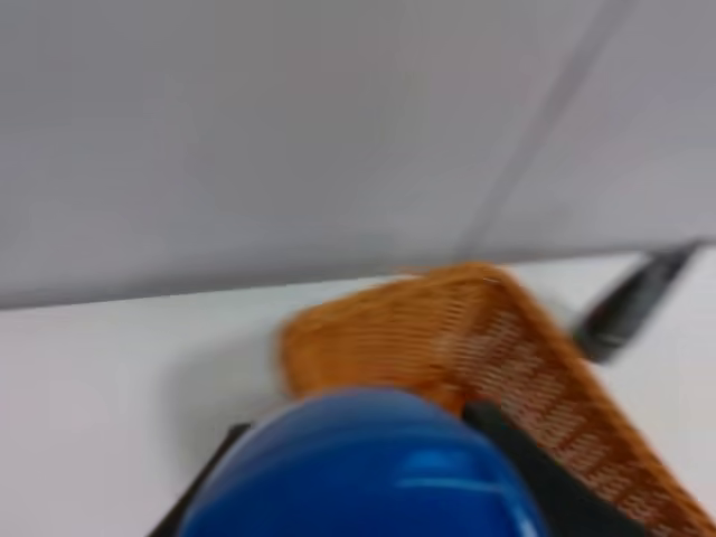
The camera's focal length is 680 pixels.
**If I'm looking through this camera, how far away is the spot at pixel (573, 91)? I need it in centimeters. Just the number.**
52.7

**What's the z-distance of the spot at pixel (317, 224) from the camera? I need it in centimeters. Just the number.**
55.2

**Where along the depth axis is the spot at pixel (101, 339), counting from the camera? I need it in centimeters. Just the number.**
45.6

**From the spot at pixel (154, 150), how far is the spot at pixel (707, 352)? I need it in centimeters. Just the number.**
52.2

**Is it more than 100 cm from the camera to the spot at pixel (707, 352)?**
No

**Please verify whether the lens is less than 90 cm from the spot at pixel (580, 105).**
Yes

